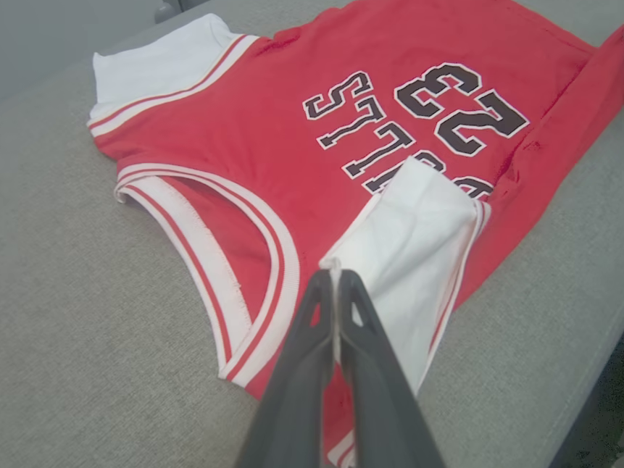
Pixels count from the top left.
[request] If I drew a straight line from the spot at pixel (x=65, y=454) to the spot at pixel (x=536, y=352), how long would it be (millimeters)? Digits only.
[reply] 262
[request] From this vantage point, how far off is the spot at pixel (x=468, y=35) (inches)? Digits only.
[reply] 13.3
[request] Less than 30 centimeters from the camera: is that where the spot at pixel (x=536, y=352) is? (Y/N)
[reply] Y.
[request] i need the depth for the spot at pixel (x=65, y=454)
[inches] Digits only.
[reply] 7.1
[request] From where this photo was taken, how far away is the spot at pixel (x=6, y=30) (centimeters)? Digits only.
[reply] 48.2
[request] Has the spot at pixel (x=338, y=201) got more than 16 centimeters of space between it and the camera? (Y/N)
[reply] Y.
